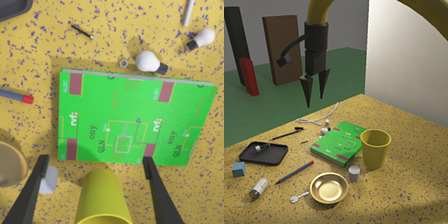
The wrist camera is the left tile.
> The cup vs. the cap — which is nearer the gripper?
The cup
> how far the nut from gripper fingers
168 mm
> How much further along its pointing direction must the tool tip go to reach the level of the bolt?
165 mm
